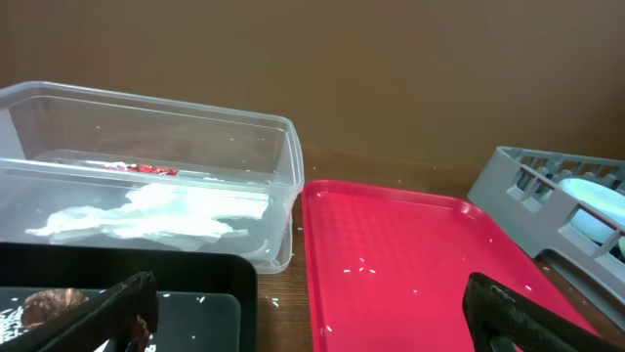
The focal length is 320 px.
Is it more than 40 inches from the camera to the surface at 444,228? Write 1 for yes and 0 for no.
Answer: 0
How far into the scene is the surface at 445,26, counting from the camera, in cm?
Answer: 54.9 centimeters
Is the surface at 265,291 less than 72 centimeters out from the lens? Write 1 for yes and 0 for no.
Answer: 1
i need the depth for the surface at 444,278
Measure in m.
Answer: 0.370 meters
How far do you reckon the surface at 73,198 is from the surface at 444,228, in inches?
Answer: 17.6 inches
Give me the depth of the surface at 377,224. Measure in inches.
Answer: 17.2 inches
